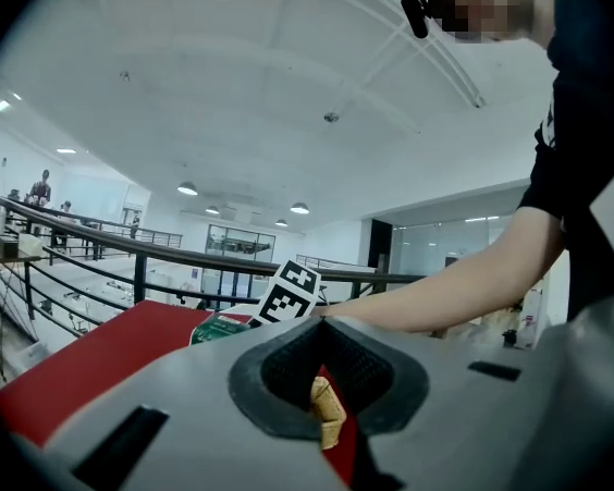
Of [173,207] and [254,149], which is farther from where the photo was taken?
[173,207]

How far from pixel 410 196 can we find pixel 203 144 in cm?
533.8

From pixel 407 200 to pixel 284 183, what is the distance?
14.420 feet

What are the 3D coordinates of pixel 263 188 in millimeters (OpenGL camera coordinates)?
(-1739, 2244, -6244)

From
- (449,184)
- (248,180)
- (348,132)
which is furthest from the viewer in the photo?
(248,180)

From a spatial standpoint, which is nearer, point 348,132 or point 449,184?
point 449,184

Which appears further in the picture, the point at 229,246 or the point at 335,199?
the point at 229,246

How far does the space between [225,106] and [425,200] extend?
4211 millimetres

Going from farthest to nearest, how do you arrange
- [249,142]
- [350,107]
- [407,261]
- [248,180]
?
[248,180]
[407,261]
[249,142]
[350,107]

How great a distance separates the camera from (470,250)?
9.331ft

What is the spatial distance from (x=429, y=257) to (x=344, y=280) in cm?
420.9

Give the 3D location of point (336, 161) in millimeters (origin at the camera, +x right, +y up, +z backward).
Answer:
(803, 2300, -4102)

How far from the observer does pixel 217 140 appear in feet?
11.96

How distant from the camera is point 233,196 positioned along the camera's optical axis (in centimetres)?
651.8

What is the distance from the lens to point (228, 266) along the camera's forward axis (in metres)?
0.88

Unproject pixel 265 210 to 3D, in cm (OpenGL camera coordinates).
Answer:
(-176.2, 144.2, -667.6)

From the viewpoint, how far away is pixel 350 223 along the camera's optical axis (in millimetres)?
4803

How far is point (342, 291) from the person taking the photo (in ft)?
8.61

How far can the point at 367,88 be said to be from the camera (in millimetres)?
1830

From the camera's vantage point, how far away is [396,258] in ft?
15.93

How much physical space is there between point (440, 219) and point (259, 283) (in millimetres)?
8234

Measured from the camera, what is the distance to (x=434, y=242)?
3.80 m

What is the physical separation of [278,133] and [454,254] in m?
5.28
